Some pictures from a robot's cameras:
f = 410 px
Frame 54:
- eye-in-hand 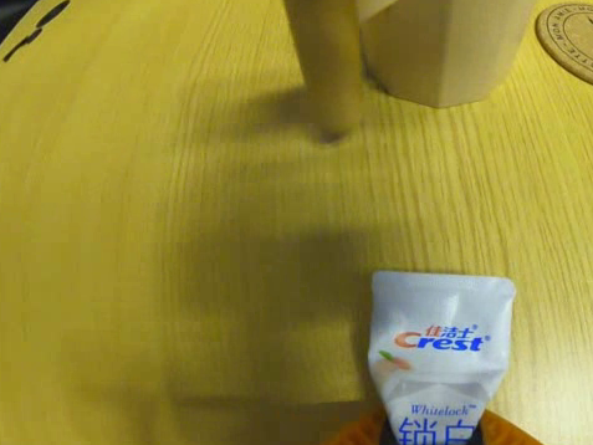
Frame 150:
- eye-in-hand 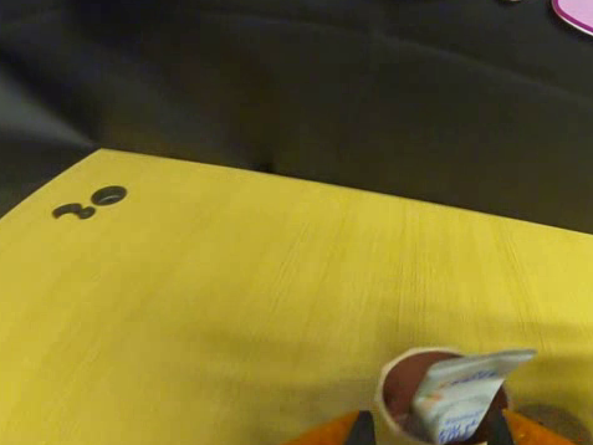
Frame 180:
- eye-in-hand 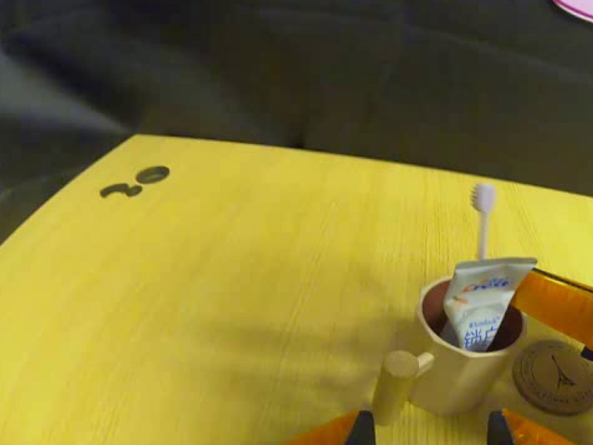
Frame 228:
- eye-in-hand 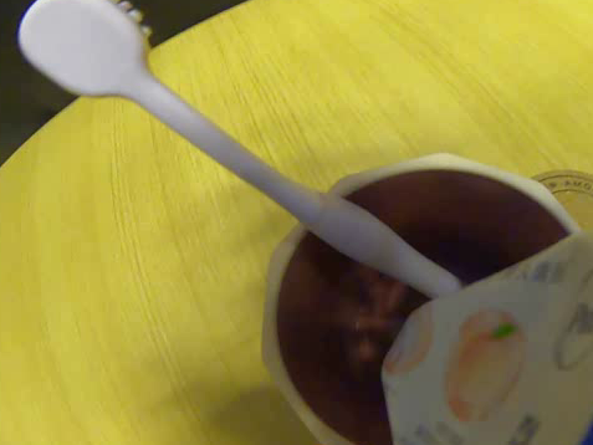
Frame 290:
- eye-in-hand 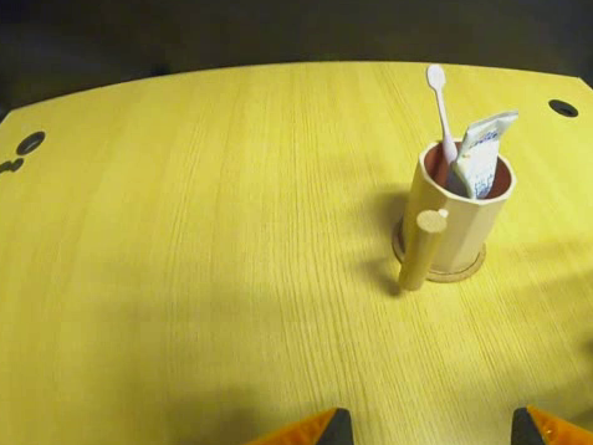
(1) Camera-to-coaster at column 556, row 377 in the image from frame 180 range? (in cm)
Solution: Roughly 26.6 centimetres
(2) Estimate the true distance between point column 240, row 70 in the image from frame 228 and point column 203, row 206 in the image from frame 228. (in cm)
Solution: Roughly 13.5 centimetres
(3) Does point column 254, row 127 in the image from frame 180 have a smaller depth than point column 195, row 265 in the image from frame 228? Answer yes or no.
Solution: No
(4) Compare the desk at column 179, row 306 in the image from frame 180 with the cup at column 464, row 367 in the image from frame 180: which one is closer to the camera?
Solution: The cup
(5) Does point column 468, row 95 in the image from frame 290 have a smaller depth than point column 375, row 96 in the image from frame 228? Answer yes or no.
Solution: No
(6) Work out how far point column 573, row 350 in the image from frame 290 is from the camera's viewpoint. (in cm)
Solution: Roughly 25.6 centimetres
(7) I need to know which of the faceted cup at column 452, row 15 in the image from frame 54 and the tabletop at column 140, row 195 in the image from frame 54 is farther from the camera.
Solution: The tabletop
